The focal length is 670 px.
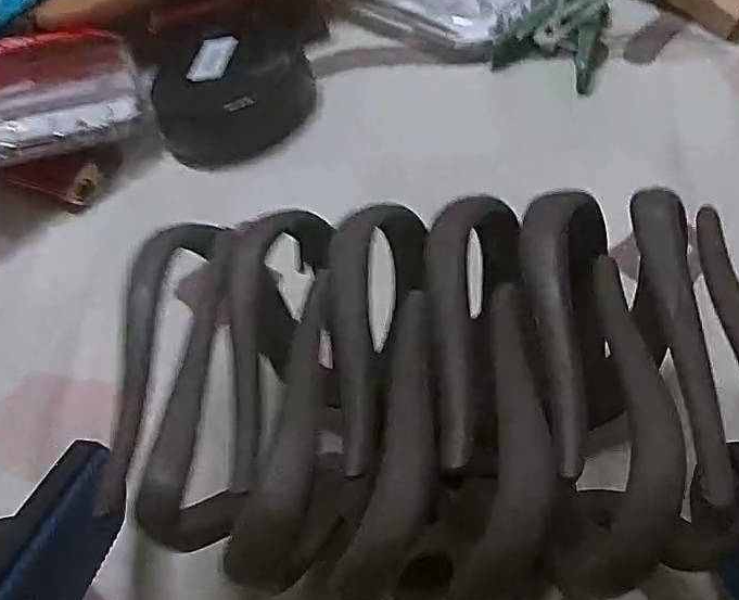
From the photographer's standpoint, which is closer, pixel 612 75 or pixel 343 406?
pixel 343 406

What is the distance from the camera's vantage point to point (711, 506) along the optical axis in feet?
0.268

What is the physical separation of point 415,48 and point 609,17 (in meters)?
0.065

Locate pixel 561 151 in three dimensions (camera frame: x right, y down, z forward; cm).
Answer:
(4.8, -3.7, 16.2)

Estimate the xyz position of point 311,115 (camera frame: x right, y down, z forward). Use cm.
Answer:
(-1.7, -5.3, 18.8)

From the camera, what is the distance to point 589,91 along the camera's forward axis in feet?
0.569

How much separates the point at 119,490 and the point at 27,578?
0.030 m

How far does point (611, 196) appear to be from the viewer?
0.150m

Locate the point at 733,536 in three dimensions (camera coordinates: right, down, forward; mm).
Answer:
(48, 33, 77)

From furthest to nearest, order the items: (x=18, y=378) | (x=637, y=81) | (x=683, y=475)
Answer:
(x=637, y=81) → (x=18, y=378) → (x=683, y=475)

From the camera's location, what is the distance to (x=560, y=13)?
0.186 metres

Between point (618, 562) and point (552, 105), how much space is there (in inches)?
5.04

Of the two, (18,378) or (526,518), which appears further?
(18,378)

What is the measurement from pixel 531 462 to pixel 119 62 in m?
0.179

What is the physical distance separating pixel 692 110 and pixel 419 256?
0.333ft

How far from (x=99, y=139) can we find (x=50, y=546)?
127mm

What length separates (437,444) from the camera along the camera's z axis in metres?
0.099

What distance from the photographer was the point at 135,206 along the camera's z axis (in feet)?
0.594

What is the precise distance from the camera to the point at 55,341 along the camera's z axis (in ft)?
0.516

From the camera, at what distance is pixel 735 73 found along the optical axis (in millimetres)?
170

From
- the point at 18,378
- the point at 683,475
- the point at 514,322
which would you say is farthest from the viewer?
the point at 18,378

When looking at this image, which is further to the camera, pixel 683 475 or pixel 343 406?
pixel 343 406

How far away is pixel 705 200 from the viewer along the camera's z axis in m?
0.144
